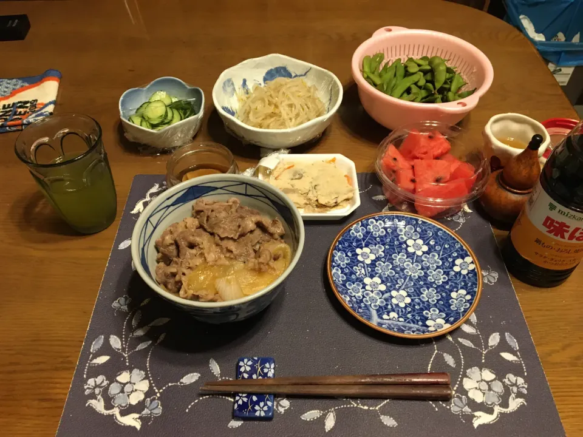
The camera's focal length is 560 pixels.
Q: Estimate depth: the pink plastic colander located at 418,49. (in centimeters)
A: 77.4 cm
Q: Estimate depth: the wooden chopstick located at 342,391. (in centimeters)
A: 48.3 cm
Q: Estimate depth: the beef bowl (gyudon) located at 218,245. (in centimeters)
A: 52.2 cm
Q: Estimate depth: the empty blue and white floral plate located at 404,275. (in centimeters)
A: 57.1 cm
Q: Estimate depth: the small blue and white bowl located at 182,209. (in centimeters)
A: 53.9 cm
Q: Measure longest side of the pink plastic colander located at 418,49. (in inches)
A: 7.1 in
